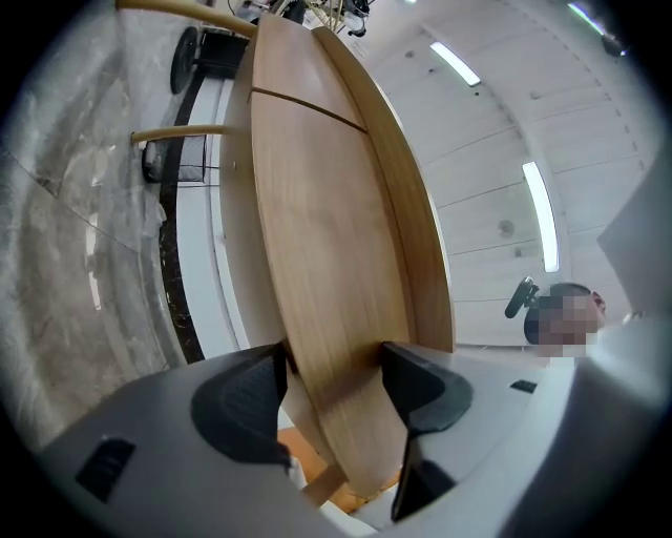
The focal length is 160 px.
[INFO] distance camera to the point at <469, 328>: 6 feet
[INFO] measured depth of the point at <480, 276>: 6 feet
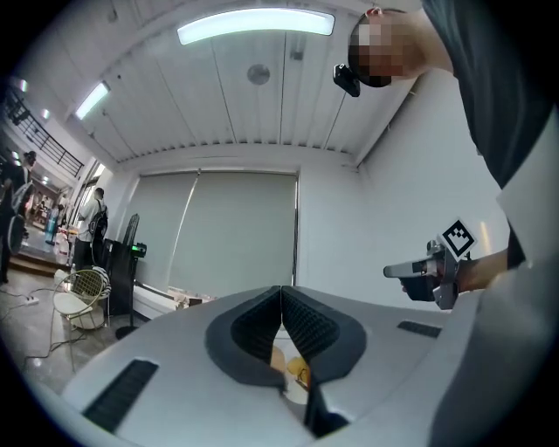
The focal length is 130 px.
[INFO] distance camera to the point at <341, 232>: 5 feet
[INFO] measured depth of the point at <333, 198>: 6 feet
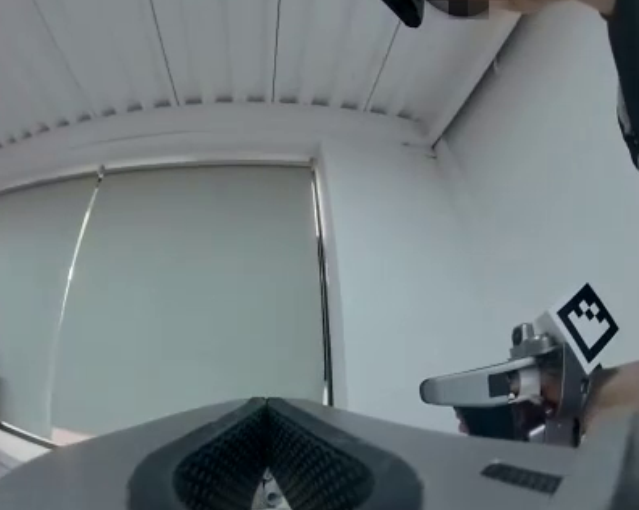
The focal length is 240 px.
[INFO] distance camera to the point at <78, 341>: 3 feet
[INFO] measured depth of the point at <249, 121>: 5 feet
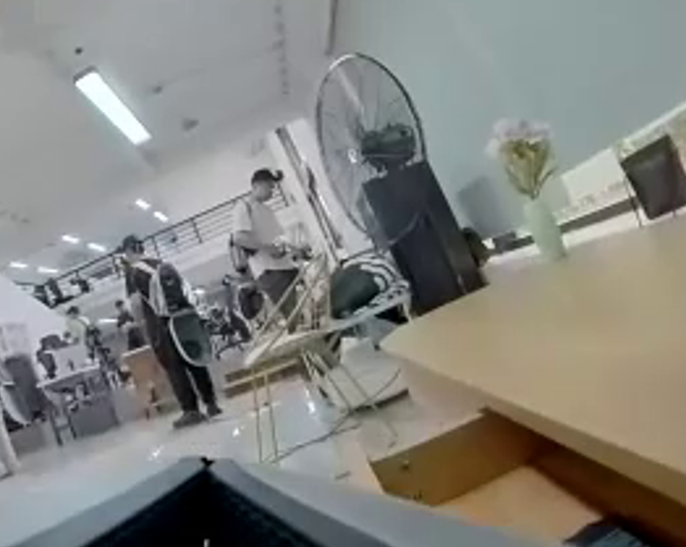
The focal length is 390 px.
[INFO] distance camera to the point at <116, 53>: 7 feet
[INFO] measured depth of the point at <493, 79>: 5 feet
